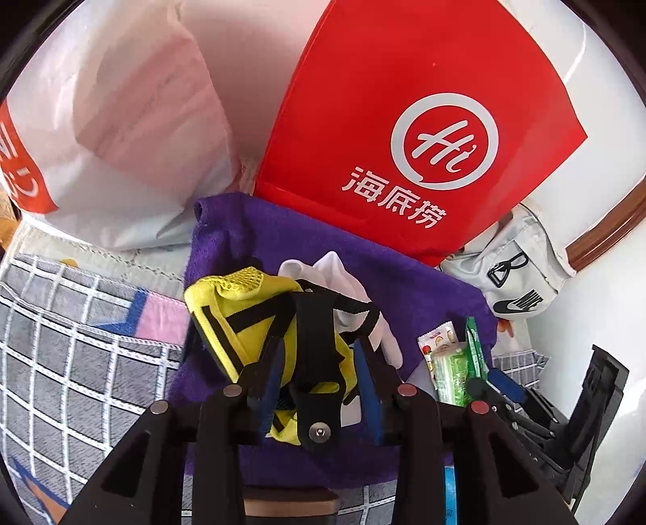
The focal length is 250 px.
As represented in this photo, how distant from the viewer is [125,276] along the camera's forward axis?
156 mm

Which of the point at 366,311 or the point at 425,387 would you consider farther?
the point at 425,387

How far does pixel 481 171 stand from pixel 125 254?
11.80 inches

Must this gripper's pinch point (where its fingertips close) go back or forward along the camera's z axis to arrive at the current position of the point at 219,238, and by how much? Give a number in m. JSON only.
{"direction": "forward", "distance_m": 0.039}

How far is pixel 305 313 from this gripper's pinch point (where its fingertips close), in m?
0.019

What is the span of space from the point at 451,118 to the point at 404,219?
10.6cm

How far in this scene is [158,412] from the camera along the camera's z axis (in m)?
0.062

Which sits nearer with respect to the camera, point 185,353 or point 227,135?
point 185,353

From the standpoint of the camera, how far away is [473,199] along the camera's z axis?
0.589 ft

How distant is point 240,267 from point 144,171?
11.1 centimetres

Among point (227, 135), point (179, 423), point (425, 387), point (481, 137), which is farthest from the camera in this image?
point (425, 387)

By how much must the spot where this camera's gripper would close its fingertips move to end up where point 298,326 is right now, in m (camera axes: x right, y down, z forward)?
(-0.011, -0.010, 0.003)

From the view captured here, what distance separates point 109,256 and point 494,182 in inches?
13.01

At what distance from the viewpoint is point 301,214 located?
21.4 centimetres

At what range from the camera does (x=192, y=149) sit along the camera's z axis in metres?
0.126

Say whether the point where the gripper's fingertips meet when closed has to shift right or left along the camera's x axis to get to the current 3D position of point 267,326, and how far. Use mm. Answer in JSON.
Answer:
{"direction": "left", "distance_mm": 29}

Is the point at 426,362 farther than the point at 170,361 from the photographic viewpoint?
Yes

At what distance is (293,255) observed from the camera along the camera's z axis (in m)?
0.223

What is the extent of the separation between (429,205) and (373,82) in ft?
0.386

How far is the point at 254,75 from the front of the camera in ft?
0.574

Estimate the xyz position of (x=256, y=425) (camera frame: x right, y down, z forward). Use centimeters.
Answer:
(-2.0, 4.6, 6.7)

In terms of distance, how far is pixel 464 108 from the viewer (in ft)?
0.363

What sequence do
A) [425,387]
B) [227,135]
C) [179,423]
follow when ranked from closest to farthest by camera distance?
1. [179,423]
2. [227,135]
3. [425,387]

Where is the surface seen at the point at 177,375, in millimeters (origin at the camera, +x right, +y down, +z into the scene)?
(-83, 55, 120)

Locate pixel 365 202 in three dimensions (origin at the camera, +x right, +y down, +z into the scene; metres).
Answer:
(0.039, -0.066, 0.200)

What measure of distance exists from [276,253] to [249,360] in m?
0.117

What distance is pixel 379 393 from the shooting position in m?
0.077
